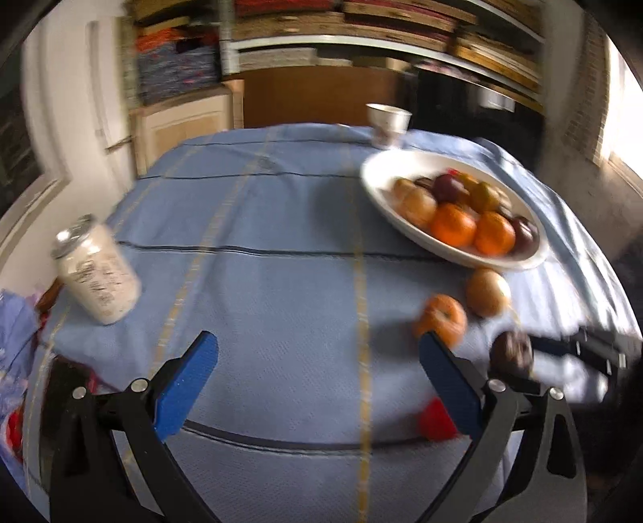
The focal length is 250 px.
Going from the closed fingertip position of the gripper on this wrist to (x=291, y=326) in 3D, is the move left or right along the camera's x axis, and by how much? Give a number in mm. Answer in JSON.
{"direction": "left", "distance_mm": 20}

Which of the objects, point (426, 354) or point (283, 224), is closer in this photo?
point (426, 354)

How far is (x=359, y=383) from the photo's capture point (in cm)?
15.4

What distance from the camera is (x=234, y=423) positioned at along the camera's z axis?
0.431 feet

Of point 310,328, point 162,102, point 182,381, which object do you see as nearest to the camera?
point 182,381

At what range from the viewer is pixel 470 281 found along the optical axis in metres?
0.189

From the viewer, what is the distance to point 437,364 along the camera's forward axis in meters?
0.092

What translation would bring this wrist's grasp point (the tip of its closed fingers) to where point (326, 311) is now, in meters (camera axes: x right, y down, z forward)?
(0.007, 0.002, 0.063)

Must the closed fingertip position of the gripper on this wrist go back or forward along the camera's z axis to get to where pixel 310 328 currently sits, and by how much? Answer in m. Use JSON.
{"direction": "forward", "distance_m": 0.053}

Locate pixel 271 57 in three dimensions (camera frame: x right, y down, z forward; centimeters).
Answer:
(-23.9, -105.7, 91.5)

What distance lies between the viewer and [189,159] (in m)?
0.411

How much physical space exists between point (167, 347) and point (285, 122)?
1252 mm

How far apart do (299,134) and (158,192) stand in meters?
0.319

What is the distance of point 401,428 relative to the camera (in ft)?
0.426

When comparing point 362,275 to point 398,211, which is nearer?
point 362,275

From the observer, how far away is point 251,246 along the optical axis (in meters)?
0.244

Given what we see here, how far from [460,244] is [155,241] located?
33.9cm

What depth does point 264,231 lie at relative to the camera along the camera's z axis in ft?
0.851

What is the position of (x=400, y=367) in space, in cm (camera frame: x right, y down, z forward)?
(5.9, 7.4, 16.0)

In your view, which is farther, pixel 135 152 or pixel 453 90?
pixel 135 152

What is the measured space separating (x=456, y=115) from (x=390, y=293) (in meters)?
1.283

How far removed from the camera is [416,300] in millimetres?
199

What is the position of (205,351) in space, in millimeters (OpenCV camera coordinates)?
(-50, 39, 98)

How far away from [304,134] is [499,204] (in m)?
0.415

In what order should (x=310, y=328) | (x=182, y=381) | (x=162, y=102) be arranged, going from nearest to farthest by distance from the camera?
(x=182, y=381) < (x=310, y=328) < (x=162, y=102)

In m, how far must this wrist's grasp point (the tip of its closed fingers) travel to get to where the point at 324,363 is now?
0.048

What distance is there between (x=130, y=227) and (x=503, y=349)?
41.9 centimetres
